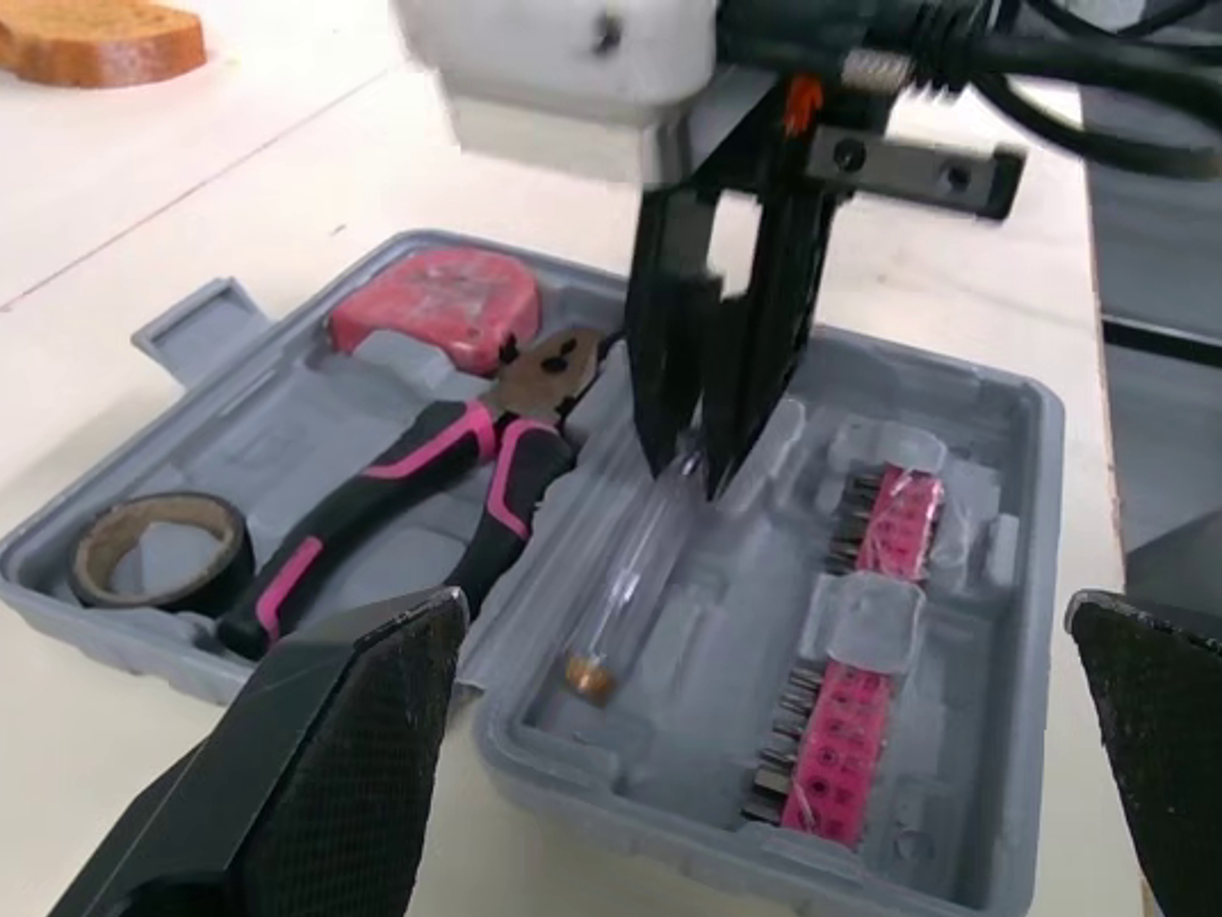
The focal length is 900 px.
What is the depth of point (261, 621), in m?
0.21
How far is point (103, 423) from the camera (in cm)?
27.5
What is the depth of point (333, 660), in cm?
7.4
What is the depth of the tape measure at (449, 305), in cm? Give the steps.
Actual size ≈ 6.4 cm
Edges: (353, 290), (540, 321)
Apparent size = √((540 - 353)² + (321 - 290)²) = 190 px
Distance from the camera = focal length × actual size / apparent size = 900 × 6.4 / 190 = 30.3 cm
